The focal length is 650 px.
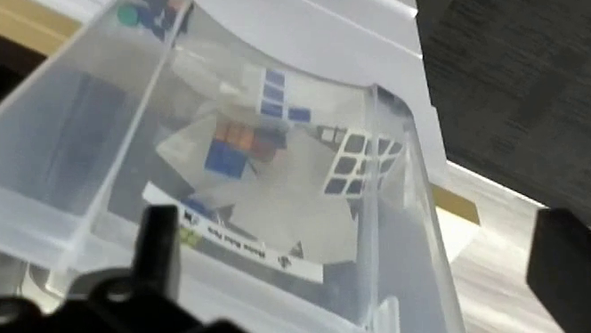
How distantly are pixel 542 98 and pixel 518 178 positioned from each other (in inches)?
8.71

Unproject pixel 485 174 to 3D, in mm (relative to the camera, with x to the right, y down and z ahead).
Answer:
(460, 18, 1649)

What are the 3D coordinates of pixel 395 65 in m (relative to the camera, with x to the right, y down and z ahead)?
(0.121, -0.124, 0.816)

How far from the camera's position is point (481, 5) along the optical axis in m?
1.411

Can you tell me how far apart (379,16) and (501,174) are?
840 mm

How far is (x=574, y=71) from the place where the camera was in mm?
1482

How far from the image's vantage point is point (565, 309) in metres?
0.151

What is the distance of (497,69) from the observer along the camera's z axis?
1489 mm

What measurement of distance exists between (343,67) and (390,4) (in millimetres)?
307

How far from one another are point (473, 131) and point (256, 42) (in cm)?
100.6

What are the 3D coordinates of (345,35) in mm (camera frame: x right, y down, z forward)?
(61, -163, 820)

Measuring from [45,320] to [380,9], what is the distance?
35.76 inches

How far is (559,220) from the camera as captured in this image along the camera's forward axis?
15.6 cm

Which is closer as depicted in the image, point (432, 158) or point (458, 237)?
point (458, 237)

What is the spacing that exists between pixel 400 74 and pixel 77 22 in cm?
39.9

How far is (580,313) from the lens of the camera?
145 millimetres

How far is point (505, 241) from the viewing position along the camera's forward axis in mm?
1767

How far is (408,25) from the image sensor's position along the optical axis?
3.167 feet

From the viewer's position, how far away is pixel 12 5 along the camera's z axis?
533 millimetres
